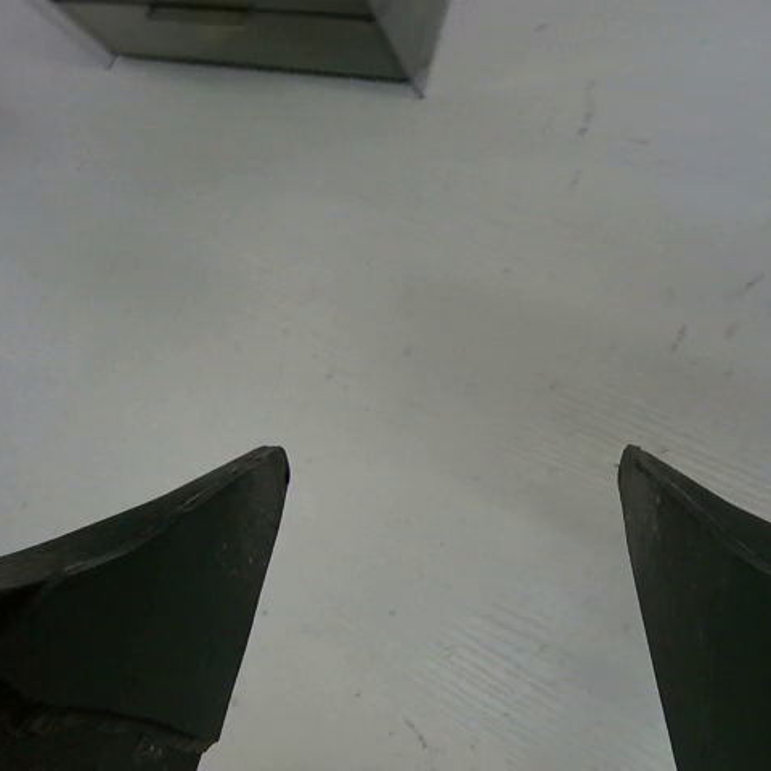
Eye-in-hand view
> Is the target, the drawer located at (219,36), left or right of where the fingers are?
left
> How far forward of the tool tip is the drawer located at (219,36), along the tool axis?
approximately 32.3 cm
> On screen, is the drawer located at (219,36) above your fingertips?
yes
